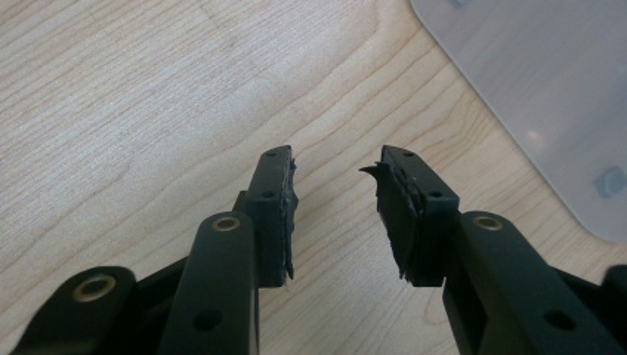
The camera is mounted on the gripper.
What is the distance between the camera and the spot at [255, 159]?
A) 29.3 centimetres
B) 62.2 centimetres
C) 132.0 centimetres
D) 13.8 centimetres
D

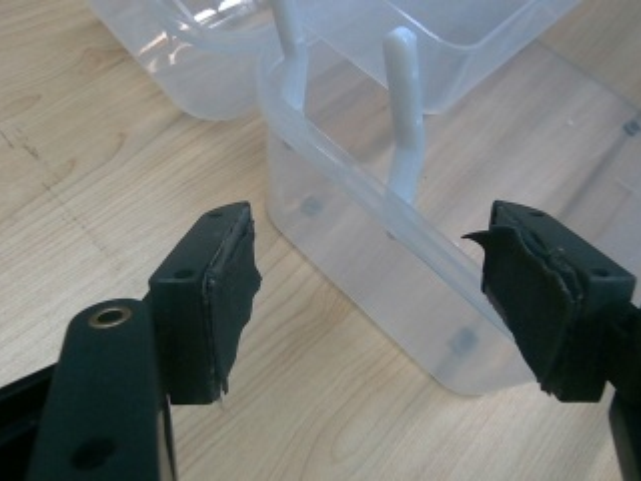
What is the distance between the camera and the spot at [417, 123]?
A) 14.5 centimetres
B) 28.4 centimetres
A

